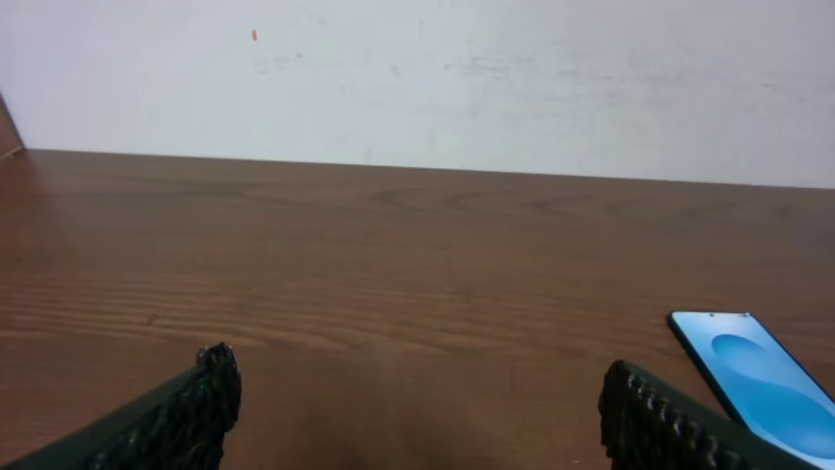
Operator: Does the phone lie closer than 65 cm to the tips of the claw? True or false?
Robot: True
